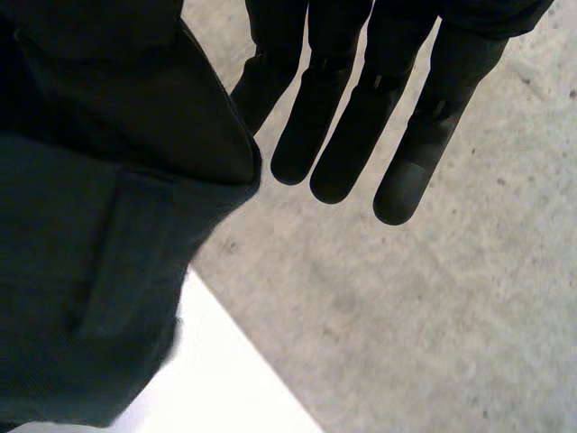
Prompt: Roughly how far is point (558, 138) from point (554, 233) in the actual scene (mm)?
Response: 134 millimetres

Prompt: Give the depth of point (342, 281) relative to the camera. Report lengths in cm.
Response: 54.4 centimetres

